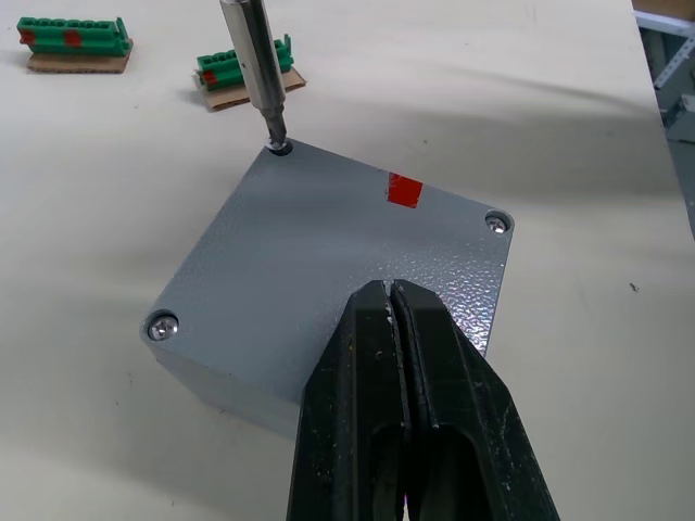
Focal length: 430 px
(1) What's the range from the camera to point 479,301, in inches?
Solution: Approximately 4.0 in.
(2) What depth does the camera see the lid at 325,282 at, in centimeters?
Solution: Roughly 9.9 cm from the viewpoint.
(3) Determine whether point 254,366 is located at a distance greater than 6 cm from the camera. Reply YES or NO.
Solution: YES
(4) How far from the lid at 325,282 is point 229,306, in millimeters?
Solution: Straight line: 22 mm.
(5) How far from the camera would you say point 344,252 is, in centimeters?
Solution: I'd estimate 10.4 cm.
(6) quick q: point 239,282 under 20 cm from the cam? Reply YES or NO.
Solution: YES
